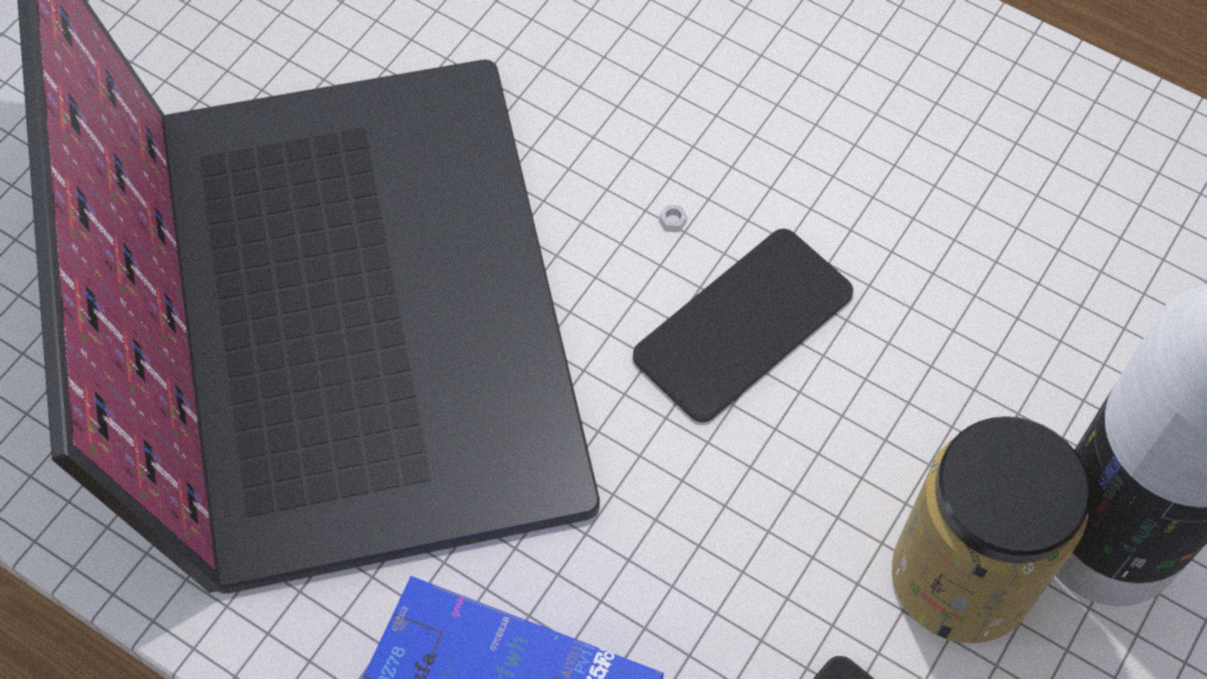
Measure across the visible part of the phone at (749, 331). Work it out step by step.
Actual size ≈ 6.9 cm
Endpoints: (709, 284), (777, 363)
Apparent size = √((777 − 709)² + (363 − 284)²) = 104 px
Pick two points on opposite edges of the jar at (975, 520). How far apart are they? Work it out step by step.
Actual size ≈ 8.2 cm
Endpoints: (923, 485), (1055, 573)
Apparent size = √((1055 − 923)² + (573 − 485)²) = 159 px
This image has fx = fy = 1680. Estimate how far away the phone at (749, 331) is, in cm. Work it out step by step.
Distance = focal length × actual size / apparent size = 1680 × 6.9 / 104 = 111.5 cm
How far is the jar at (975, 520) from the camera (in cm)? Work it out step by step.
Distance = focal length × actual size / apparent size = 1680 × 8.2 / 159 = 86.6 cm
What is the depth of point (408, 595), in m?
0.894
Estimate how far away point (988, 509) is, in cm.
86.7
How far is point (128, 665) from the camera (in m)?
1.674
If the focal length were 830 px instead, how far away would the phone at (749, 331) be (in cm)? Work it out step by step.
Distance = focal length × actual size / apparent size = 830 × 6.9 / 104 = 55.1 cm
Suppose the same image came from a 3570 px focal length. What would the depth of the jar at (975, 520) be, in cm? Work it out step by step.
Distance = focal length × actual size / apparent size = 3570 × 8.2 / 159 = 184.1 cm
